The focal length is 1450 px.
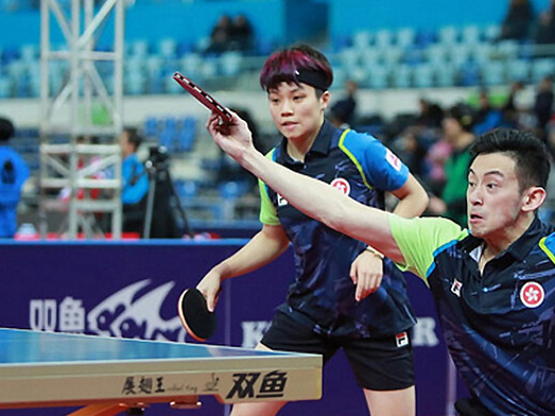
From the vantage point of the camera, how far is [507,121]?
53.5 ft

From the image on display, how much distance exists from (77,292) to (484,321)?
482cm

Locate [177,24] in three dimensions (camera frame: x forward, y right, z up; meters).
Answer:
(25.55, -1.75, 3.22)

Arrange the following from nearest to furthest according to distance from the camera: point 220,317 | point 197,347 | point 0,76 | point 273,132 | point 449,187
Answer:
point 197,347
point 220,317
point 449,187
point 273,132
point 0,76

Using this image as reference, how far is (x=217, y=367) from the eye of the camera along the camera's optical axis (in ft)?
11.2

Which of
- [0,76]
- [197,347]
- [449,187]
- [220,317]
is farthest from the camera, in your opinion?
[0,76]

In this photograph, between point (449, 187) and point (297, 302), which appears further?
point (449, 187)

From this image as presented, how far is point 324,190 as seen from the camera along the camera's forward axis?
4.08 metres

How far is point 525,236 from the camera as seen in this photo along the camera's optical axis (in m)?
4.07

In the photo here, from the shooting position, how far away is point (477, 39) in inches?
834

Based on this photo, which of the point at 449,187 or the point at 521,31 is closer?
the point at 449,187

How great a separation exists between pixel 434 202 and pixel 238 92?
9948mm

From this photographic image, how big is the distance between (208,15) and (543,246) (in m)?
21.6

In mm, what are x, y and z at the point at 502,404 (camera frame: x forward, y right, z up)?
(4063, 634, -554)

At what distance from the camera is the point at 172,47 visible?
25.1 meters

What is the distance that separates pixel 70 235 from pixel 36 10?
16.4 m

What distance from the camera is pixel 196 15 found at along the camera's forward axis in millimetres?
25311

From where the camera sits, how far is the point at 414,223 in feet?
13.9

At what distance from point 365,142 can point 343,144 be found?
3.3 inches

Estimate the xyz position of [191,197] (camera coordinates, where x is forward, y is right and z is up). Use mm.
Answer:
(18987, -1126, 132)

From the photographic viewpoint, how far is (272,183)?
397 centimetres

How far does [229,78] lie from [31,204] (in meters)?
4.16

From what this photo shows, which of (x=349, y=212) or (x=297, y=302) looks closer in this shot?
(x=349, y=212)
